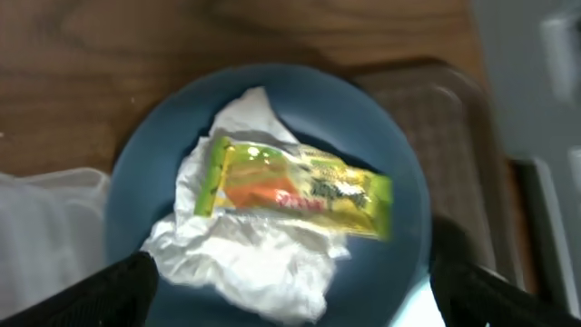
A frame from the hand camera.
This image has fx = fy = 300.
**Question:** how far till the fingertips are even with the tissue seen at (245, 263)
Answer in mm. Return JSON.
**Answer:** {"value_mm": 80}

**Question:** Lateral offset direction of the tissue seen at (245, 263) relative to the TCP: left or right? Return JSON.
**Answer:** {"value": "left"}

